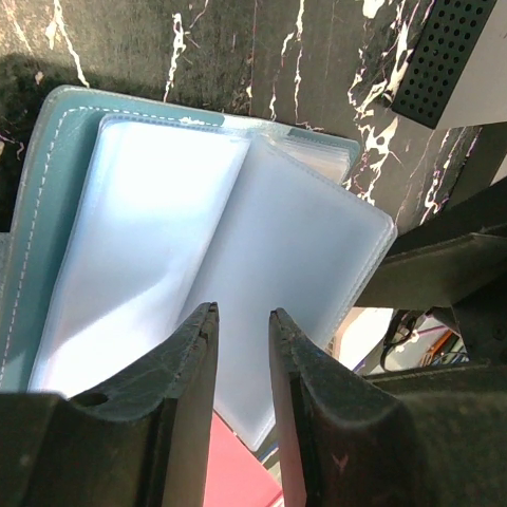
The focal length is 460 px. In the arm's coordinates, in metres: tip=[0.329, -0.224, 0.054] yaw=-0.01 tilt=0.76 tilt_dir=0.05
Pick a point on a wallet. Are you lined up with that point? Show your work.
Wallet: pixel (186, 208)
Spot straight below the gripper: (189, 266)
Error right in the image ≈ 0.002 m
Error up in the image ≈ 0.027 m
Image right, in the arm's axes = (cos(yaw), sin(yaw)) = (cos(-0.01), sin(-0.01)) = (1.000, -0.010)
Image up, in the arm's axes = (-sin(yaw), cos(yaw)) = (0.010, 1.000)
Move = error right * image right + error up * image up = 0.002 * (1.000, -0.010) + 0.027 * (0.010, 1.000) = (0.002, 0.027) m
Target = tip + move = (0.329, -0.224) + (0.002, 0.027) = (0.331, -0.197) m
Length of the move = sqrt(0.002^2 + 0.027^2) = 0.027 m
Lined up (within 0.02 m)? 0.027 >= 0.02, so no
